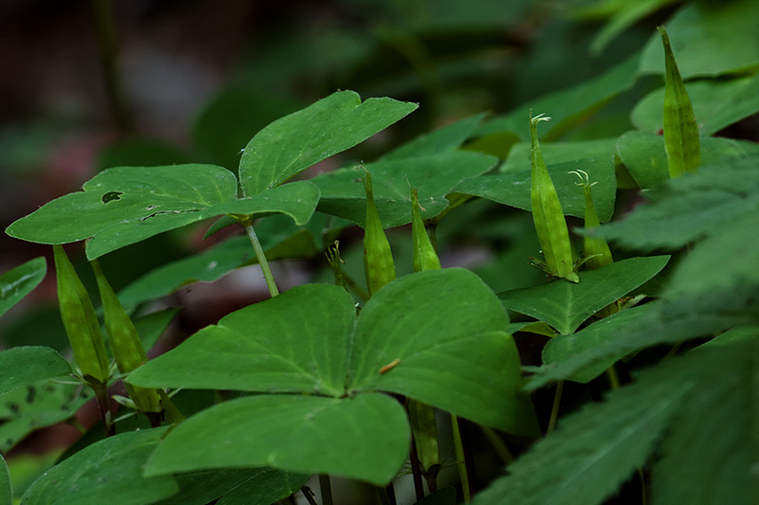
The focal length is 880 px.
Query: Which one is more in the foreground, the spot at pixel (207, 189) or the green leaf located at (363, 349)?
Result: That's the green leaf located at (363, 349).
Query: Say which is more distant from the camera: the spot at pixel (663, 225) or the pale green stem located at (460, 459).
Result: It would be the pale green stem located at (460, 459).
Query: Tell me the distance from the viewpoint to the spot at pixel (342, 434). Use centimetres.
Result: It's about 10.2 centimetres away.
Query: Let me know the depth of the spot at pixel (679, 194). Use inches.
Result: The spot at pixel (679, 194) sits about 3.9 inches away.
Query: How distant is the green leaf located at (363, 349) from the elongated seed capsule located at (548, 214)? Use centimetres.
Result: Around 3.6 centimetres, point to point.
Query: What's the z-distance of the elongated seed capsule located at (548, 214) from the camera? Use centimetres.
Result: Looks like 13.3 centimetres.
